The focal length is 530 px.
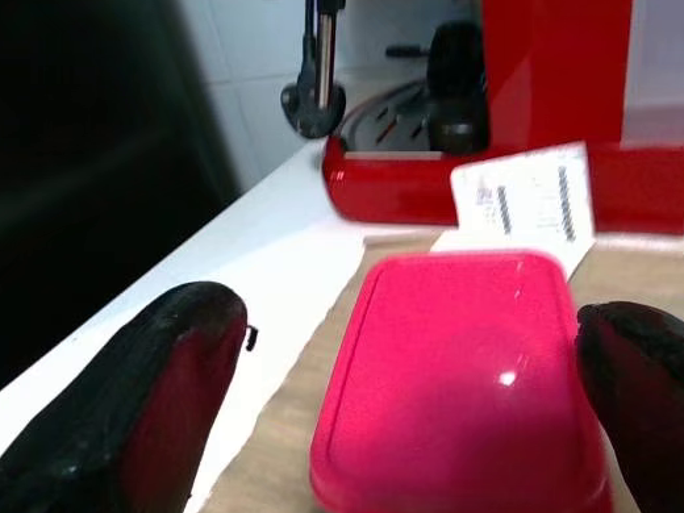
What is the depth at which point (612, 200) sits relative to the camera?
26.6 centimetres

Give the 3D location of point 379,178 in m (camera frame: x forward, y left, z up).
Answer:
(0.323, -0.023, 0.047)

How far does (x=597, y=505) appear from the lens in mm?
93

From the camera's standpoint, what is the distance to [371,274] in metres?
0.17

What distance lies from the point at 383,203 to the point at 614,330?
0.25 metres

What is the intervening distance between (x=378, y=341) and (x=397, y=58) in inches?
16.25

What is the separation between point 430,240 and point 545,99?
96mm

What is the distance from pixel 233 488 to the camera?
0.19m

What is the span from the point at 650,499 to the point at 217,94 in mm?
615

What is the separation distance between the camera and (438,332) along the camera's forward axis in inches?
5.53

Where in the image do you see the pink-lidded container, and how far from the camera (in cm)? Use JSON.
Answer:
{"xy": [466, 384], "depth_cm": 12.3}

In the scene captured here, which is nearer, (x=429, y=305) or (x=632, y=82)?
(x=429, y=305)

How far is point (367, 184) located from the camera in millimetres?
328

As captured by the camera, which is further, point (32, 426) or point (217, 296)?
point (217, 296)

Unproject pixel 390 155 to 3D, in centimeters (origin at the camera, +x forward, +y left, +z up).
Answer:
(33.0, -3.0, 6.2)

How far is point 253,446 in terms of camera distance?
205 millimetres

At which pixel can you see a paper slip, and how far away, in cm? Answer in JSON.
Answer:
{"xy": [525, 195], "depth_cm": 27.7}

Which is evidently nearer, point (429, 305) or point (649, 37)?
point (429, 305)

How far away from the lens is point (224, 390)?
96 millimetres
